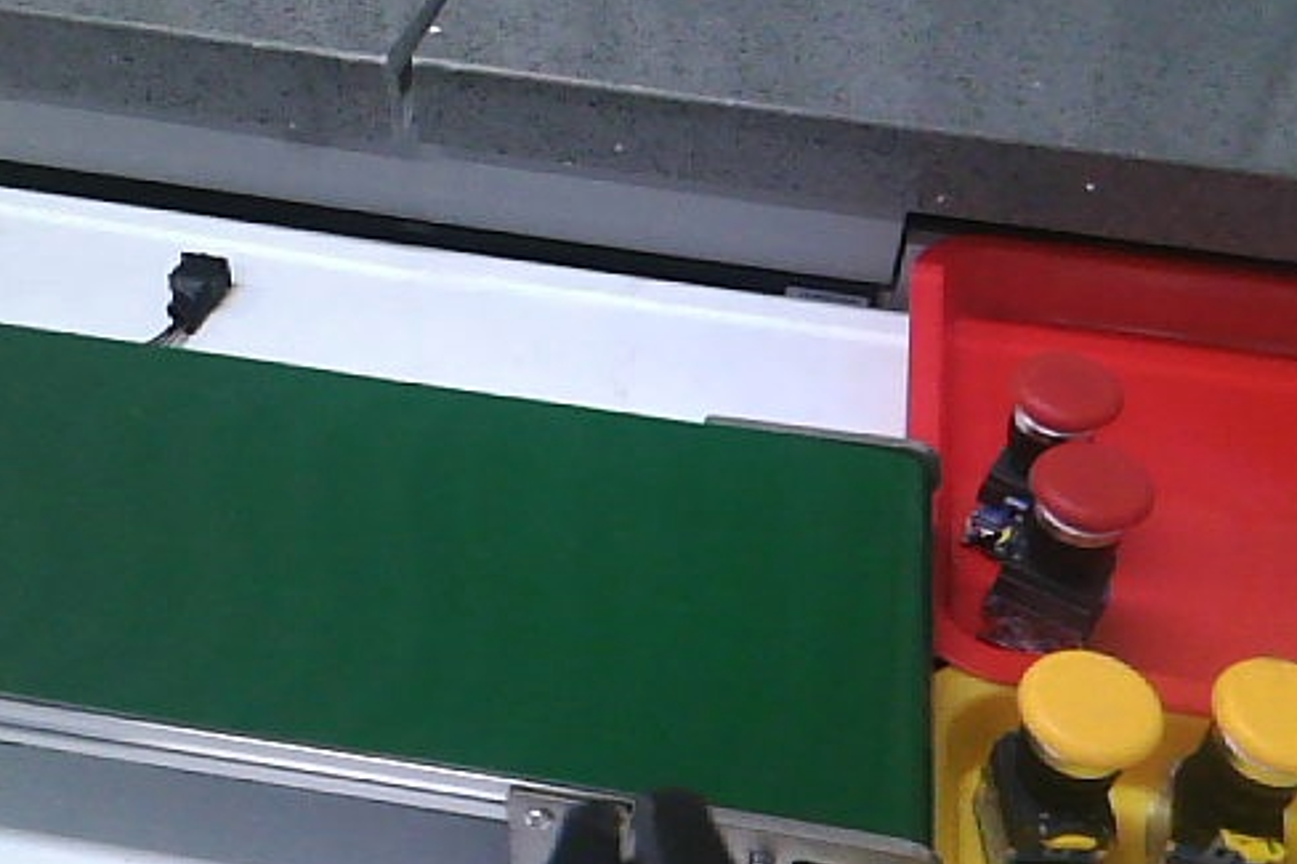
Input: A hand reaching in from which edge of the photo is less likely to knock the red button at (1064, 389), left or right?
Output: Left
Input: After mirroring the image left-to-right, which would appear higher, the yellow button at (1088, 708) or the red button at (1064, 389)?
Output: The red button
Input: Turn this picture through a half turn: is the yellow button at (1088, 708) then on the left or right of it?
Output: Left
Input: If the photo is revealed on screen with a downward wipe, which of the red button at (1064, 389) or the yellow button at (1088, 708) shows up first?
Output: The red button
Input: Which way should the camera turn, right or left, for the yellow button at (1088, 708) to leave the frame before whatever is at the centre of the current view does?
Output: Left
